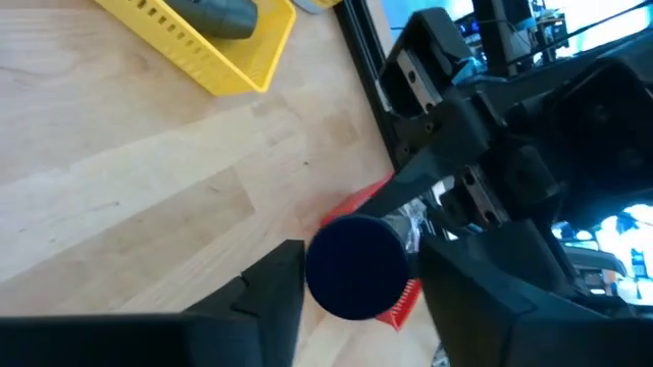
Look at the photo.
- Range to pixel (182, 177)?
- 259 millimeters.
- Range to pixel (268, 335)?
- 65 millimeters.
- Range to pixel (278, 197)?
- 333 millimeters.
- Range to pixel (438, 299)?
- 89 millimeters.
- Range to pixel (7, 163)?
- 183 millimeters.
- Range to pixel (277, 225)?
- 325 millimeters.
